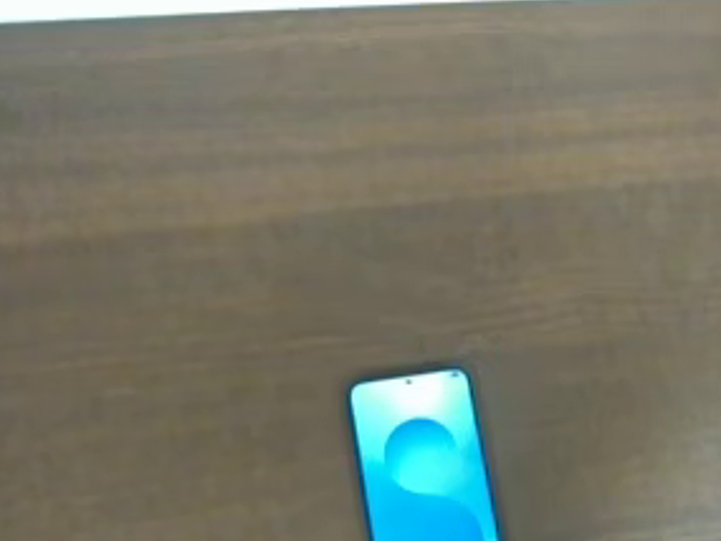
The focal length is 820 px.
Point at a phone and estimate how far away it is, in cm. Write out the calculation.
Location: (413, 410)
Endpoints: (368, 518), (488, 498)
Span in pixels = sqrt((488 - 368)**2 + (518 - 498)**2) = 122 px
Physical span ~ 7.2 cm
Depth = focal length * physical span / span in pixels = 820 * 7.2 / 122 = 48.4 cm
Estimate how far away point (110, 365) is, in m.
0.482
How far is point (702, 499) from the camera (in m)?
0.524
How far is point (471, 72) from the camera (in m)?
0.566
